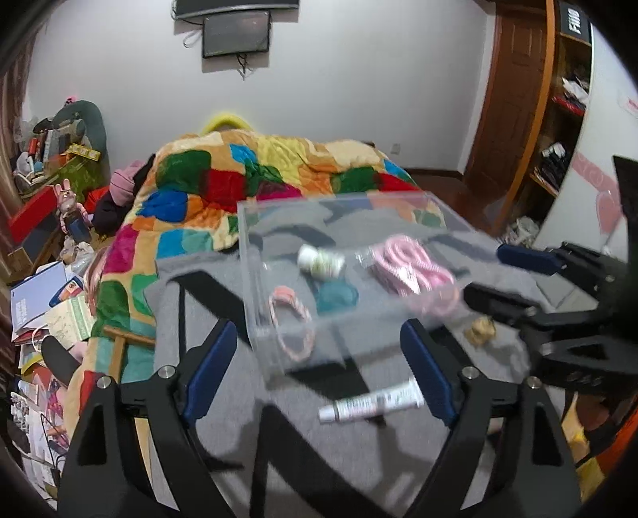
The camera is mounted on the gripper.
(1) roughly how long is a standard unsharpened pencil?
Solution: about 19 cm
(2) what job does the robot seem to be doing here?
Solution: sorting small items into a clear bin
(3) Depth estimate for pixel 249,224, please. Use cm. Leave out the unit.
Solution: 26.0
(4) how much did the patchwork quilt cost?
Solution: Can't tell the quilt's price from a photo.
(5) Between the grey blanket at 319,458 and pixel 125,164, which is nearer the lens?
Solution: grey blanket at 319,458
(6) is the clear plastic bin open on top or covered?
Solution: looks open on top
